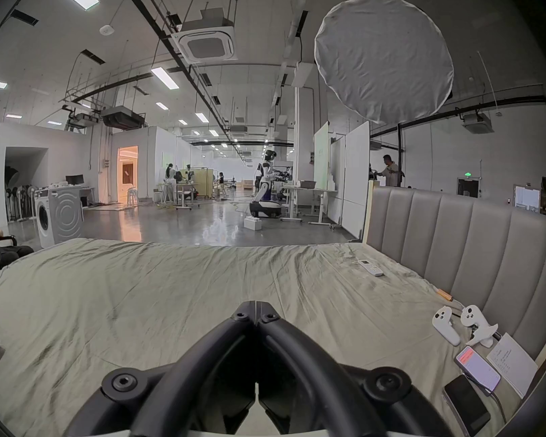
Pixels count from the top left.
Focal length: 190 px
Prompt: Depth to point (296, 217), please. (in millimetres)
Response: 4463mm

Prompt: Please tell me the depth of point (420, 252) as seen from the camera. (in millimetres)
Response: 645mm

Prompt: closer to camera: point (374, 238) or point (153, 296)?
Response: point (153, 296)

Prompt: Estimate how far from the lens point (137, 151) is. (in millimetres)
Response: 5674mm

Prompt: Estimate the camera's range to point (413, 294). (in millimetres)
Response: 518mm

